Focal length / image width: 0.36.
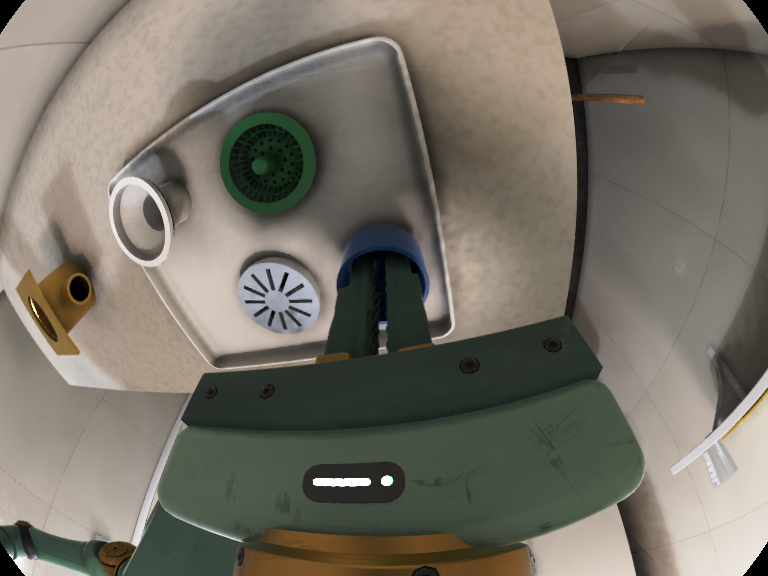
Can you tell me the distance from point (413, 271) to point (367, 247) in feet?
0.153

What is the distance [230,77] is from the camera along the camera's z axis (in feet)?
0.362

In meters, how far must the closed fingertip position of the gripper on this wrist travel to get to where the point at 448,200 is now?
0.057

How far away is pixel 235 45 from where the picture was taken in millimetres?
99

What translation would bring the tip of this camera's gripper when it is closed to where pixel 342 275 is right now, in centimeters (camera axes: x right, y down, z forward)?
(-2.1, 0.5, -1.0)

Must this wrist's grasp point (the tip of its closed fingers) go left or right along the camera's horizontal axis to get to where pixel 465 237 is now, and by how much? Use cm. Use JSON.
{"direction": "right", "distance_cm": 5.3}

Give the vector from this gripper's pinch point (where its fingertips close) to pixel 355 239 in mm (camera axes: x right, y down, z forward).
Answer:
(-14, -14, -9)

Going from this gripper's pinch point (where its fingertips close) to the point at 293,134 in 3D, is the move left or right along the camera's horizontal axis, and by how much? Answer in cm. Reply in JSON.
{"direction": "left", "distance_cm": 4.4}

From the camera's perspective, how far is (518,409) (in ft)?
0.148

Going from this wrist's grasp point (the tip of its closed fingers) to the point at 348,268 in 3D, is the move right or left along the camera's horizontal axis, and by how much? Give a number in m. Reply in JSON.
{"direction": "left", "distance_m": 0.020}

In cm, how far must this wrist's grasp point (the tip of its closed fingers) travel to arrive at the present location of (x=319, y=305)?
5.6

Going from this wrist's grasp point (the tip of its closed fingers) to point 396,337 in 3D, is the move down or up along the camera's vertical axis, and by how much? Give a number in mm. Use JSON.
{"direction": "down", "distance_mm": 27}

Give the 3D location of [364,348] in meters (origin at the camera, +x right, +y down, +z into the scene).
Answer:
(-0.006, 0.020, 0.090)

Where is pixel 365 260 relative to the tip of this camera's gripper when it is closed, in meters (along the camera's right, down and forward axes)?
(-0.009, -0.003, -0.010)

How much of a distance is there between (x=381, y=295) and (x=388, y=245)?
50 millimetres

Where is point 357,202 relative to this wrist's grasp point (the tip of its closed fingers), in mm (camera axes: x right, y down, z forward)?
(-14, -38, 1)

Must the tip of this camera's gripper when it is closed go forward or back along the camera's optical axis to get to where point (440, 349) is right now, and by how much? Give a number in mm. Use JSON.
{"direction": "back", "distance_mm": 88}

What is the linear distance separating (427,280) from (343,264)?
41 millimetres

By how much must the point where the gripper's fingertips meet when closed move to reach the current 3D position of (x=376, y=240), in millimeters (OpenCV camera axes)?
(-3, -11, -22)

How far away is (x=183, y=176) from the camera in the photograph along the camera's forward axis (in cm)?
13.8
